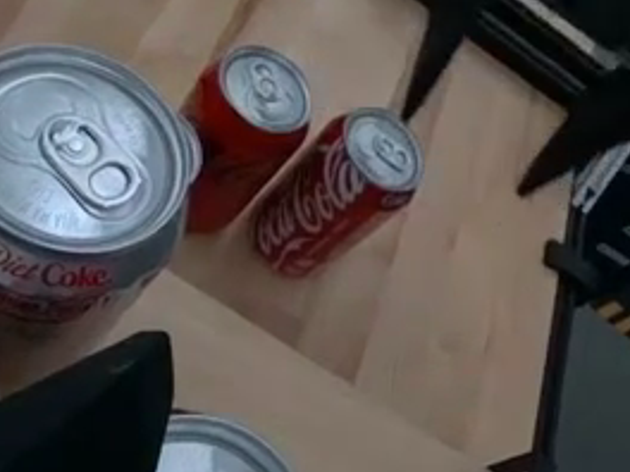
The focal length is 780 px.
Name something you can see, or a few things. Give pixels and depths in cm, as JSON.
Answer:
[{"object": "Diet Coke can", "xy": [60, 187], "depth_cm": 17.3}]

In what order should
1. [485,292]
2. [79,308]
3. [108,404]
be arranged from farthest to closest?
1. [485,292]
2. [79,308]
3. [108,404]

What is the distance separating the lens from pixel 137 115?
7.50 inches

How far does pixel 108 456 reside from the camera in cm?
8.8

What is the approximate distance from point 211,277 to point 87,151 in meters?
0.309

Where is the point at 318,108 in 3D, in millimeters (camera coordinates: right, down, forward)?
(4, -97, 593)

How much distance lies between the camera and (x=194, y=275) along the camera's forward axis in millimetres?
481

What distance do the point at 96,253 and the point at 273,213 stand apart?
32.0cm

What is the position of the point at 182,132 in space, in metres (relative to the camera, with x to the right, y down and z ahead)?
(-0.032, -0.026, 0.194)

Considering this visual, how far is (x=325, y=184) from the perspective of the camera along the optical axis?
0.438 metres

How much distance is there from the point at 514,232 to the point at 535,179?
26.8 centimetres

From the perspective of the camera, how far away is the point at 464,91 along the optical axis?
0.688 metres

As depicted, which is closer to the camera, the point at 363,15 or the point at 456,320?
the point at 456,320

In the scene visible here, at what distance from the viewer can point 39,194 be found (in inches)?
6.70

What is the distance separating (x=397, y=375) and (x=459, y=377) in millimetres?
54

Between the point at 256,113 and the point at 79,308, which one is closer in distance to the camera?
the point at 79,308

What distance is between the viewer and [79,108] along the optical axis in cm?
18.4

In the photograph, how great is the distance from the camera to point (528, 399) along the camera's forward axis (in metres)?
0.568
